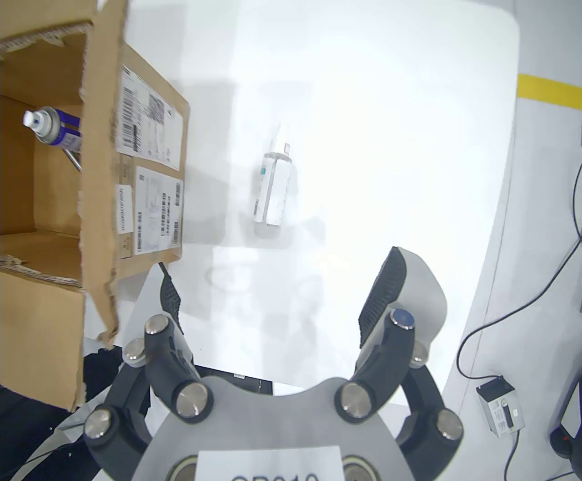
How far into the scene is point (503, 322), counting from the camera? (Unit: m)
About 0.856 meters.
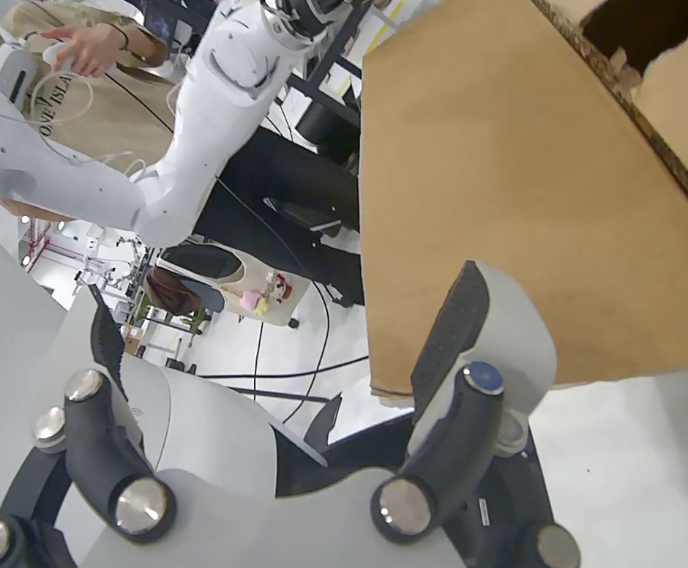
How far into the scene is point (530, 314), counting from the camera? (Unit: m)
About 0.090 meters.
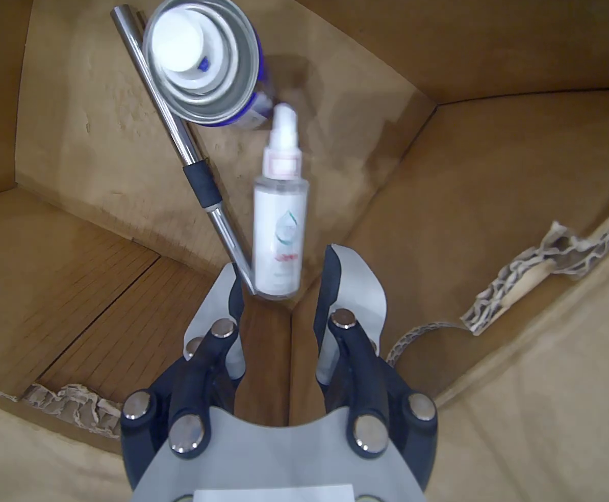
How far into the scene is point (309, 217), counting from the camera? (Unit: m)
About 0.221 meters.
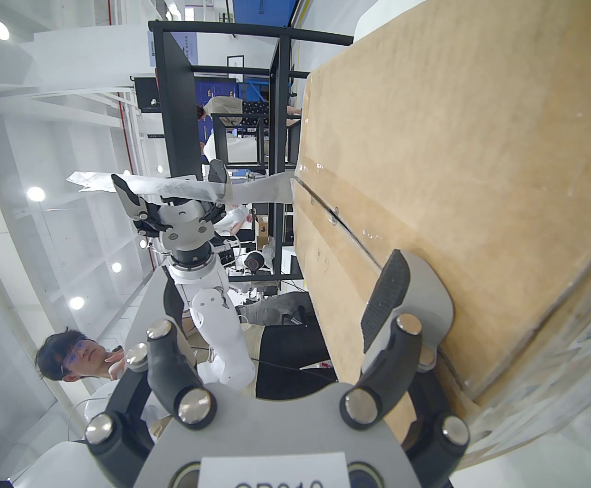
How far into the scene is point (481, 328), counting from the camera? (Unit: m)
About 0.068 meters.
